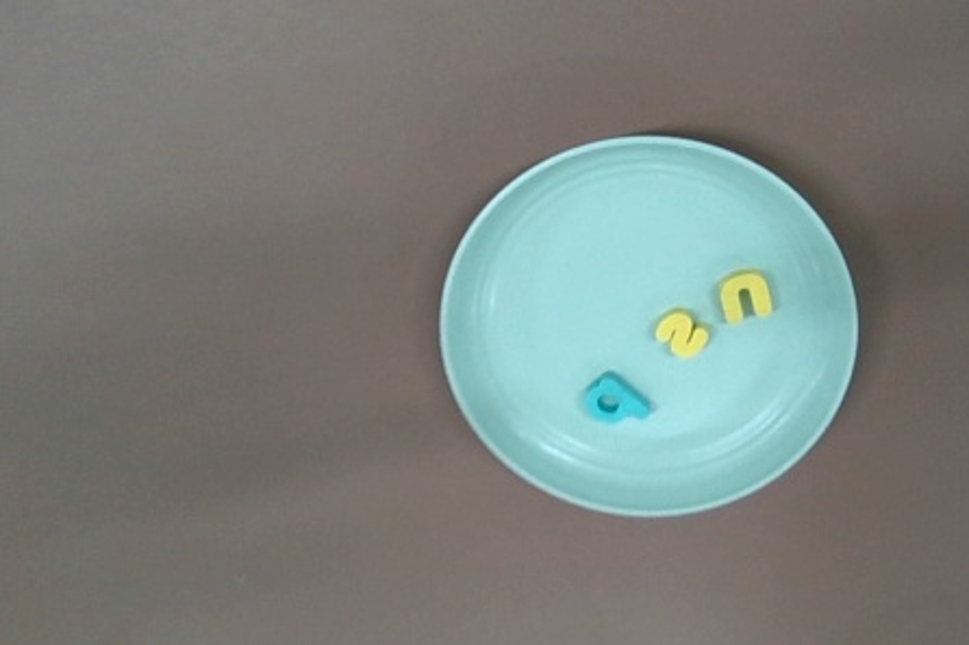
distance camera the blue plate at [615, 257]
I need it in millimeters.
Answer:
That's 404 millimeters.
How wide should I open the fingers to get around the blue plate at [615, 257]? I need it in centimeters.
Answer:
I'd put it at 19 centimeters.
